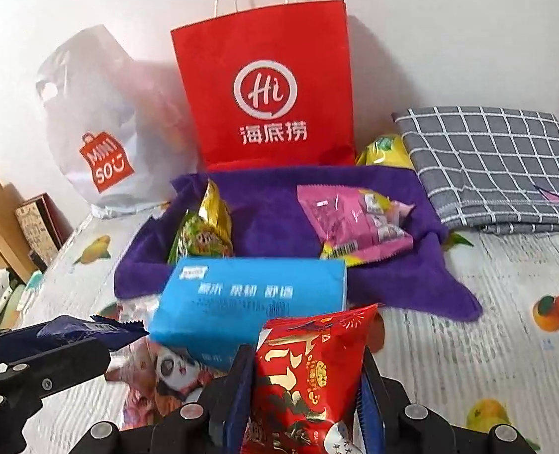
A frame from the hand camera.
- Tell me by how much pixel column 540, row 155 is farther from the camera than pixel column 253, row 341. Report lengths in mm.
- 164 mm.
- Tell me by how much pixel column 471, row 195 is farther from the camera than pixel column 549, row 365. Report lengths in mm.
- 157 mm.
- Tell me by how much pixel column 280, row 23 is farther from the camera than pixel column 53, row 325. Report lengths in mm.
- 194 mm.
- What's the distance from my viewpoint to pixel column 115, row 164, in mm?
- 430 mm.
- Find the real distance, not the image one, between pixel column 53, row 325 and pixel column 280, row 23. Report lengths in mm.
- 378 mm.
